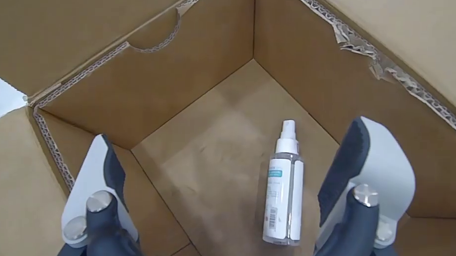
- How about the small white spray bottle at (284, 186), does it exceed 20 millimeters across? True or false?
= true
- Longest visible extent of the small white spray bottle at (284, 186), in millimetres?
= 132
